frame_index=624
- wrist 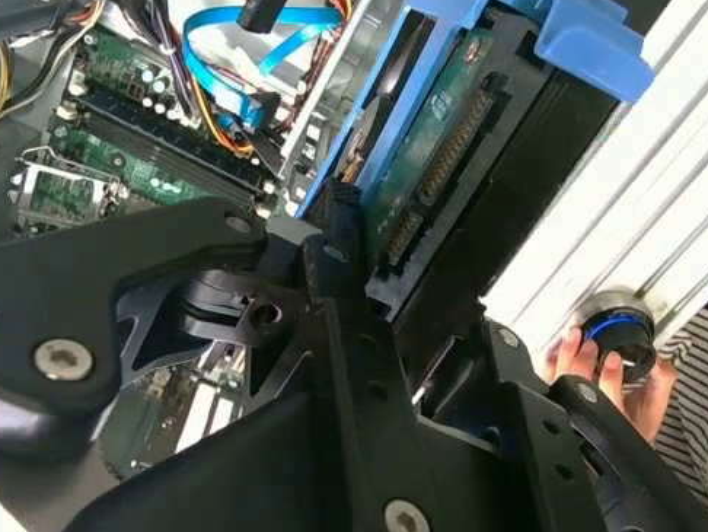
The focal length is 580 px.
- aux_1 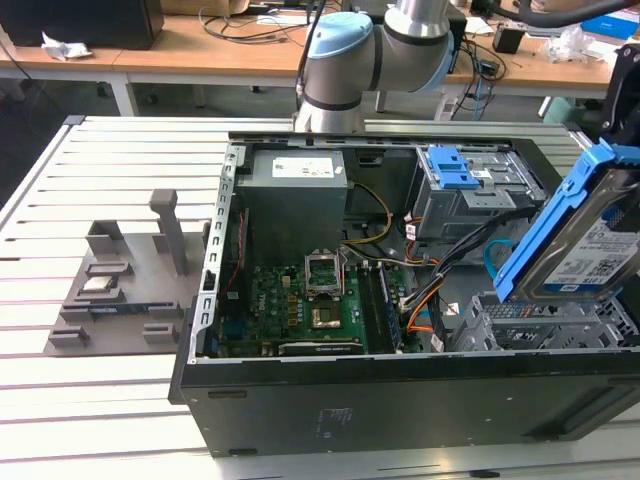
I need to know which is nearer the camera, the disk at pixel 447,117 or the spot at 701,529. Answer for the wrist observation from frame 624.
spot at 701,529

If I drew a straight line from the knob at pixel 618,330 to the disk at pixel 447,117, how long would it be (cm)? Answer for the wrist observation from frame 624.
41.4

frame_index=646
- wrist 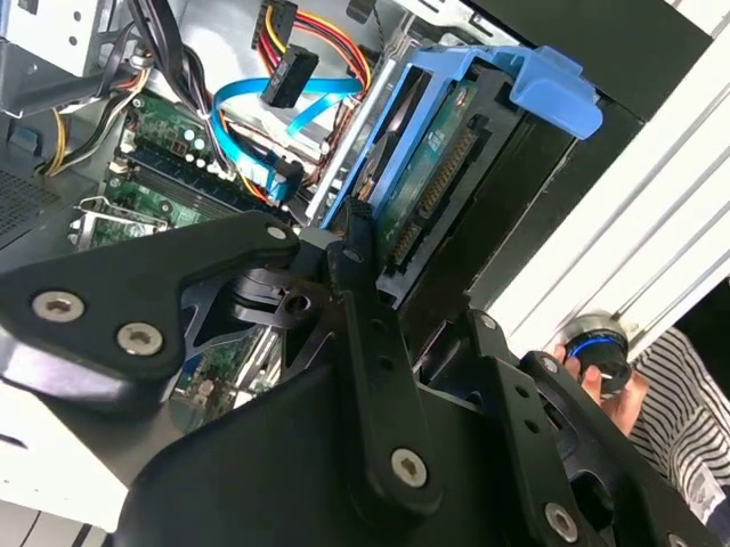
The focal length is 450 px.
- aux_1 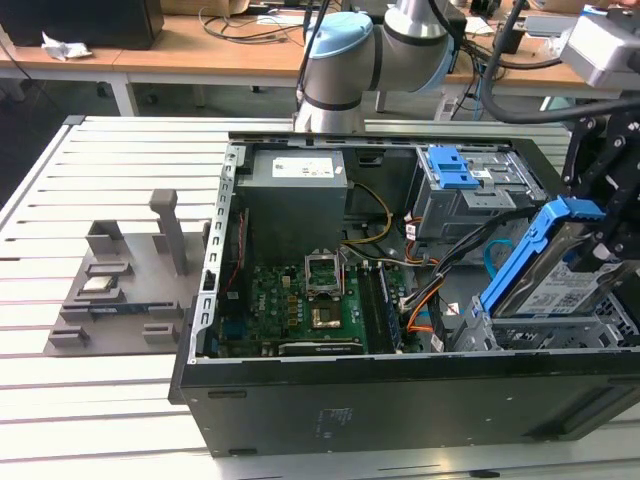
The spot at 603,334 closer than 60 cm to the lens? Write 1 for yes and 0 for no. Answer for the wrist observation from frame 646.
1

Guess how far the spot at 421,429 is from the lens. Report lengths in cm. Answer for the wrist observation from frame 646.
7.1

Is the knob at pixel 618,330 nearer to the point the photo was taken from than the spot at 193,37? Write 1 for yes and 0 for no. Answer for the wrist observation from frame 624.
0

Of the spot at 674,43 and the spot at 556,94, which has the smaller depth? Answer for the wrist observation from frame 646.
spot at 556,94

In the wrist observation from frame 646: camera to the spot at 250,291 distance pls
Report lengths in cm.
10.4

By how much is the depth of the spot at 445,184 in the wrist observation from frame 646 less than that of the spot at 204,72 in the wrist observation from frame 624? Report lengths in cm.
12.2

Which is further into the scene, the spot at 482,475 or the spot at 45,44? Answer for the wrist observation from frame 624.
spot at 45,44

